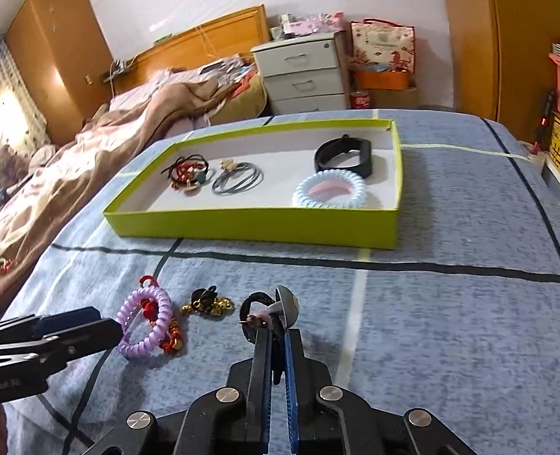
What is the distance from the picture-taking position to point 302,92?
4.209 feet

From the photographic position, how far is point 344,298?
0.515ft

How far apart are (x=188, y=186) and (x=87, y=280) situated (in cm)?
14.7

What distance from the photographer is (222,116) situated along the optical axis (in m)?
1.09

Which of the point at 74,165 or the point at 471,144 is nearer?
the point at 471,144

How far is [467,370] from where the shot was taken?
10.4 cm

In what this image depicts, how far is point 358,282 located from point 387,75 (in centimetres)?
150.5

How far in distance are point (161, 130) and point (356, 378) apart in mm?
853

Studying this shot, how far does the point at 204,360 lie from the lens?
0.15 metres

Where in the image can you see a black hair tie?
(261, 310)

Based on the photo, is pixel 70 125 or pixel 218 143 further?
pixel 70 125

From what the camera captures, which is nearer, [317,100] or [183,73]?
[317,100]

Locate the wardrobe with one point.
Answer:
(55,48)

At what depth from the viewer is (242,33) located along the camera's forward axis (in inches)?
57.09

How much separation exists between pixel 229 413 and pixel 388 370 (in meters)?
0.09

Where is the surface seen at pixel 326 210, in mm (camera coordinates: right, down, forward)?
(28, -10, 171)

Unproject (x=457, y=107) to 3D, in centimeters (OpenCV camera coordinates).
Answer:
(100.1, -72.5, 129.9)

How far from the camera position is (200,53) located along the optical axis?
5.310 feet

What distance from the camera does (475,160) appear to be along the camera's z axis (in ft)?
0.76
